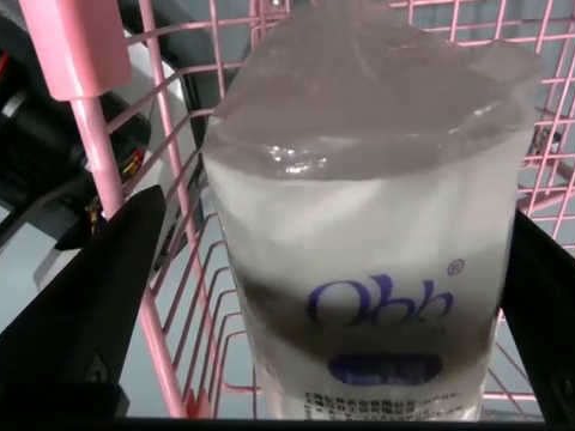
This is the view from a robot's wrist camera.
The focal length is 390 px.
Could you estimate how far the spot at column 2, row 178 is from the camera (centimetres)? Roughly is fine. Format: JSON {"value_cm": 65}
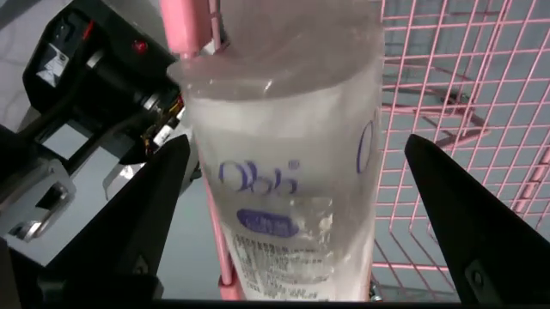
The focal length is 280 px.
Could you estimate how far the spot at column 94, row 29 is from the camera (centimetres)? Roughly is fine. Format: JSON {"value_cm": 61}
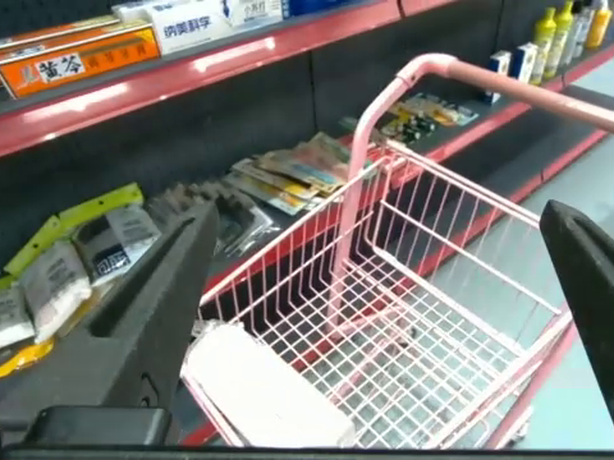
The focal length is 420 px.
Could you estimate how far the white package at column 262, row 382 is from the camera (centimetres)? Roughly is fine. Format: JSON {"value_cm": 42}
